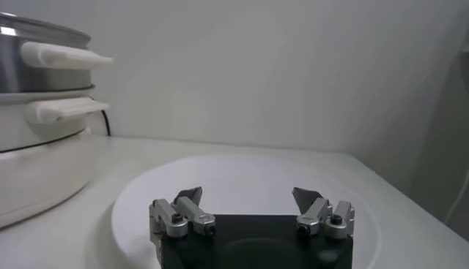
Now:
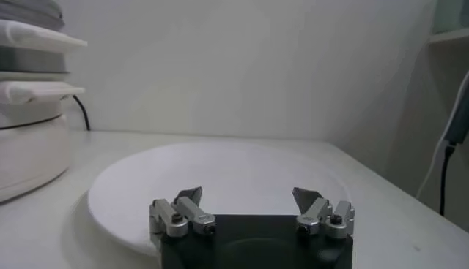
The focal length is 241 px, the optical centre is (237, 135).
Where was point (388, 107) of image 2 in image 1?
[415, 119]
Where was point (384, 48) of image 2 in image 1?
[413, 58]
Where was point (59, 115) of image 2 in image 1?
[84, 129]
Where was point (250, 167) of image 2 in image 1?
[270, 183]
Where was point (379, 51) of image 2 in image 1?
[408, 61]
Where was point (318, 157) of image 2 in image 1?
[339, 172]
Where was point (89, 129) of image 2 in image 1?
[109, 135]
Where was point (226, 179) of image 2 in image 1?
[245, 197]
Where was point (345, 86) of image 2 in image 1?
[369, 97]
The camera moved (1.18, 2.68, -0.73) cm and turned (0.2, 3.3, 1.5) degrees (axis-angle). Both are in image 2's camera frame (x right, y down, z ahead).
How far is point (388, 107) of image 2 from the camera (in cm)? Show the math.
In image 1: (415, 119)
Lens distortion: small
Corrected for the turn = (415, 119) rotated by (-0.2, -3.3, -1.5) degrees = (394, 116)
Disparity in y = 116 - 107 = 9 px, too small to triangulate
Depth by eye ≈ 63.8 cm
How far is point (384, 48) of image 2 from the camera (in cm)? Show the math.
In image 1: (413, 58)
Lens distortion: small
Corrected for the turn = (413, 58) rotated by (-0.2, -3.3, -1.5) degrees = (390, 58)
Disparity in y = 58 - 48 = 10 px
Pixels from centre = 58 - 135 = -77 px
Depth = (focal length × move down - pixels from centre × move ahead) / disparity = (241 × 2.68 - (-77) × (-0.73)) / 10 = (645.88 - 56.21) / 10 = 589.67 / 10 = 59.0 cm
